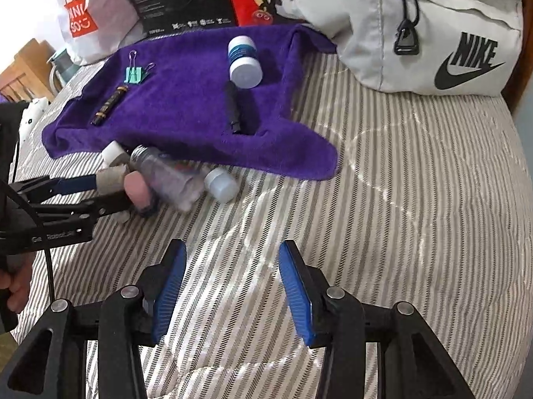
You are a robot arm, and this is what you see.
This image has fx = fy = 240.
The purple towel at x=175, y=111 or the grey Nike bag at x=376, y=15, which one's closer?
the grey Nike bag

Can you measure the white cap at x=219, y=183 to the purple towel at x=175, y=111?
13.5 cm

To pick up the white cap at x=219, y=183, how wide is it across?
3.0 cm

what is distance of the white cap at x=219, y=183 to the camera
19.6 cm

